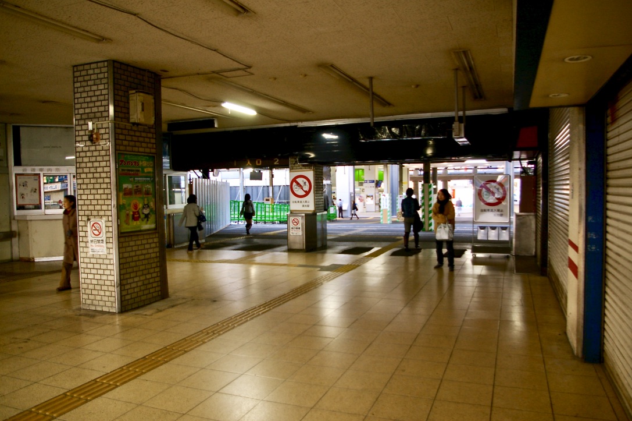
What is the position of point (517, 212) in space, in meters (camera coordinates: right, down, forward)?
(4.21, 0.05, 9.71)

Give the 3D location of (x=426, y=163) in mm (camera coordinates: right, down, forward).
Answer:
(3995, -1682, 16844)

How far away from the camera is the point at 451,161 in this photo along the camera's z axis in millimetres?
11883

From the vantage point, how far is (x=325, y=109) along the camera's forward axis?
33.8 feet

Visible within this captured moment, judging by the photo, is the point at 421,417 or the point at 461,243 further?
the point at 461,243

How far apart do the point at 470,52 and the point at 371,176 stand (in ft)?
81.1

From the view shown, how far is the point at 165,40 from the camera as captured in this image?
5.52 m

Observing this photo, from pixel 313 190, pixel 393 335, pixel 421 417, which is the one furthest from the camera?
pixel 313 190

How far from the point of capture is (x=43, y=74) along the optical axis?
6.91 m

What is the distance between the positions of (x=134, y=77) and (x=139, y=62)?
31cm

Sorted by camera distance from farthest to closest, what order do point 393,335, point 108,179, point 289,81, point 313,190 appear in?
point 313,190 → point 289,81 → point 108,179 → point 393,335

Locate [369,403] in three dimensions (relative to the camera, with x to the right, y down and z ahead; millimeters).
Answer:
(410, 1479, 3568)

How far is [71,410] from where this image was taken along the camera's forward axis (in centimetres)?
358

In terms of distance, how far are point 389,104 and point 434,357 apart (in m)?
6.37

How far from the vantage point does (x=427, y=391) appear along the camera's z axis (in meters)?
3.75

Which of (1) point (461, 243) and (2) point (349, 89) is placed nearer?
(2) point (349, 89)

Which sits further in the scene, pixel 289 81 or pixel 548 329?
pixel 289 81

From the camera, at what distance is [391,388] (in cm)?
383

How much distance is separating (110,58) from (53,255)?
7.08 metres

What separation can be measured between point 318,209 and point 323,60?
6695mm

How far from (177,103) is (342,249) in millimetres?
5809

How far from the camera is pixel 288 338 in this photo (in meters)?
5.20

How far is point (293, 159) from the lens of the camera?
1259 centimetres
